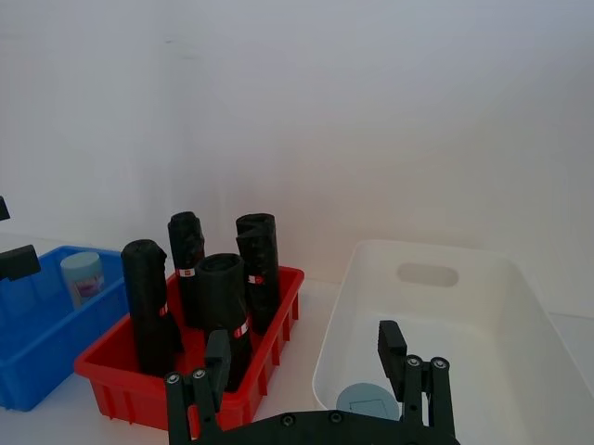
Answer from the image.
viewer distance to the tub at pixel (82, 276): 50 centimetres
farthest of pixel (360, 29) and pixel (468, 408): Pixel (360, 29)
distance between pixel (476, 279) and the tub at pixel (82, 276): 53 centimetres
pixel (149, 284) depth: 37 centimetres
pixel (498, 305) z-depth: 44 centimetres
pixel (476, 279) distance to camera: 46 centimetres
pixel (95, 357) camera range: 36 centimetres
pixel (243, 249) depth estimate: 43 centimetres
